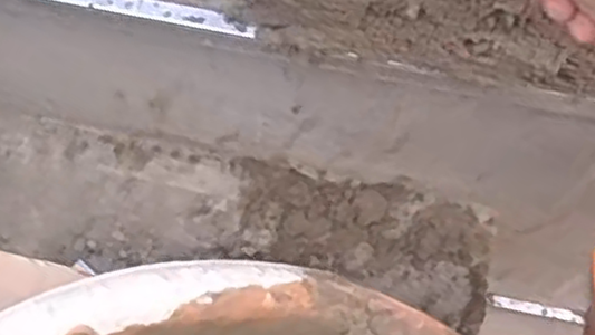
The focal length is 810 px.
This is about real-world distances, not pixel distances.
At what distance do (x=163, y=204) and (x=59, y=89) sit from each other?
19.4 cm

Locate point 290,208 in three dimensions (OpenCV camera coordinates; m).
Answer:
(-0.009, 0.054, 1.051)

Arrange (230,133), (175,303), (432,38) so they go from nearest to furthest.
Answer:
(175,303)
(432,38)
(230,133)

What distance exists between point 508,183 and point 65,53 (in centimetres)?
54.6

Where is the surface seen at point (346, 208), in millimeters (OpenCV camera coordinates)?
(64, 53, 1039)

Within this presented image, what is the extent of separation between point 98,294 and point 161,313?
0.72 inches

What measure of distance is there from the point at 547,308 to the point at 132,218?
0.781m

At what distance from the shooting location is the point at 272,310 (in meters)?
0.239

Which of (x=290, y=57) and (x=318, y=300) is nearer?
(x=318, y=300)

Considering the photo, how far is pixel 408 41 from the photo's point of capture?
0.680 m

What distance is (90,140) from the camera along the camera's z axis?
1087mm

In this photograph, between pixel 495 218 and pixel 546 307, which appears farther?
pixel 546 307

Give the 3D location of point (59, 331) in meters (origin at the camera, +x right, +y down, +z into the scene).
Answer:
(-0.066, 0.046, 0.223)

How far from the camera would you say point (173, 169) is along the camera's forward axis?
107.3 centimetres

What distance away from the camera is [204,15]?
28.66 inches

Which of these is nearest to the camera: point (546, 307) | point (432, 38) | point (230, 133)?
point (432, 38)

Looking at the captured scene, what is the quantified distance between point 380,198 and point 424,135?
0.153 metres

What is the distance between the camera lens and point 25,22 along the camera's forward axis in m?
0.856

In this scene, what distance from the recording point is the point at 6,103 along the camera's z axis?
104.7cm

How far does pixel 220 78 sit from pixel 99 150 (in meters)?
0.278

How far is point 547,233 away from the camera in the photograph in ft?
3.603

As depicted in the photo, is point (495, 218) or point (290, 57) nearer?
point (290, 57)

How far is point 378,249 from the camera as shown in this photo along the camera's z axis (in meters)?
1.048
